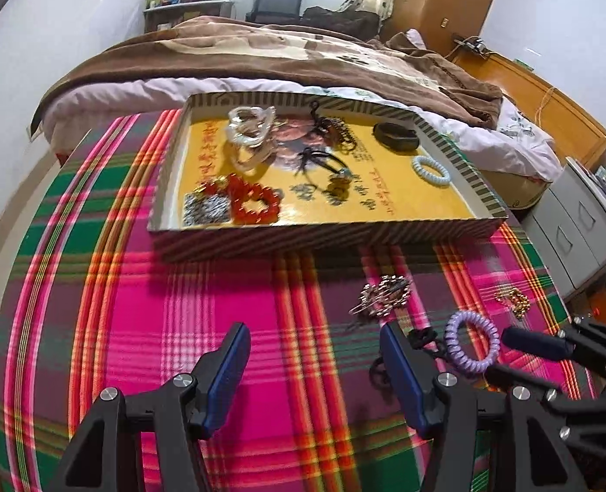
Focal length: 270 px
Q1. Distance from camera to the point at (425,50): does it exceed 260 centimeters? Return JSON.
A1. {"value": false}

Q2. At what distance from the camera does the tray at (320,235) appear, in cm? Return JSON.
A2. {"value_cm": 17.7}

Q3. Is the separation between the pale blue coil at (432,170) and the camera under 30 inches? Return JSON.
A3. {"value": true}

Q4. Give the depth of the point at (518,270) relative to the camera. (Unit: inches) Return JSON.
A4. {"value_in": 9.0}

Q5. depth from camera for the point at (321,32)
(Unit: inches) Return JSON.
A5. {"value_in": 55.1}

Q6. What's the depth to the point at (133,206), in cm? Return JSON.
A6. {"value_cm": 19.6}

